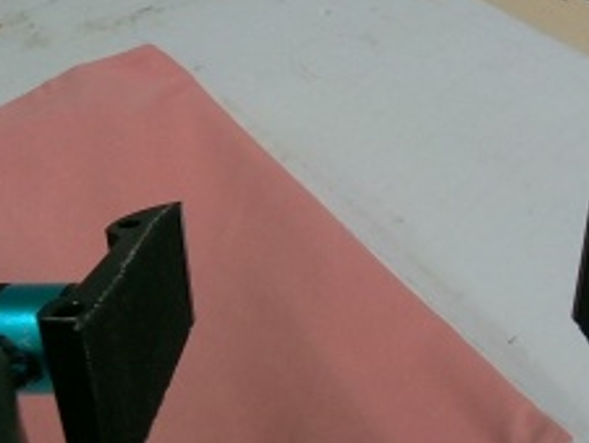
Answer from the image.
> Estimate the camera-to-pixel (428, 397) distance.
208 millimeters
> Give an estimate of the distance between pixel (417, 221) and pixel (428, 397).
89 millimeters
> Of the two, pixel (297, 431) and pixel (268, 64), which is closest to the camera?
Pixel (297, 431)
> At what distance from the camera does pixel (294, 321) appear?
234 millimeters
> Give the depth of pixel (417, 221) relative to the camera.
267 millimeters
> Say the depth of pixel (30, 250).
271 millimeters
